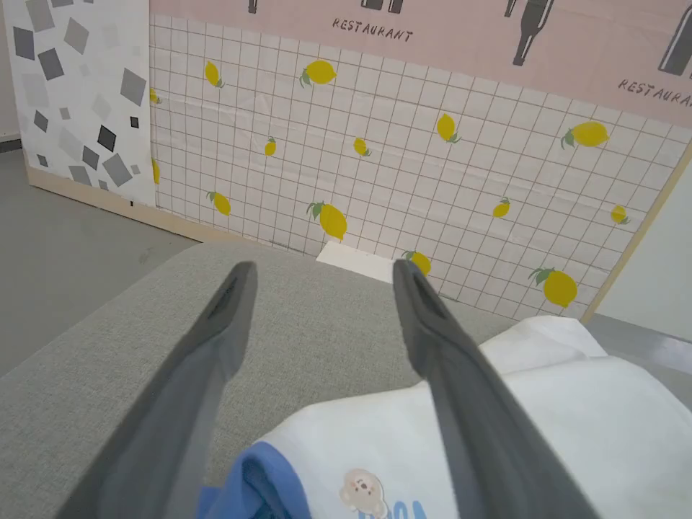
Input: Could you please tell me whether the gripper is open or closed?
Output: The gripper is open, with a clear gap between its two fingers.
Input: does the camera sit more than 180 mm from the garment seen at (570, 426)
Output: Yes
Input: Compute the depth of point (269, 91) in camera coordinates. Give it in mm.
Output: 850 mm
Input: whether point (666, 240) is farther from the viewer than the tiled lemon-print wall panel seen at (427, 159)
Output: Yes
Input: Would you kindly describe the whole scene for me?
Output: Two dark, blurry gripper fingers reach over a grey surface, where a white cloth item with a blue edge and a small cartoon animal face lies at the lower right. Behind it stands a panel with a grid pattern and yellow lemons, topped by a pink band with bottle drawings and the word "RESTAURANT". To the left is a white section patterned with grey and black squares.
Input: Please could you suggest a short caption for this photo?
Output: White cloth before a lemon-print backdrop
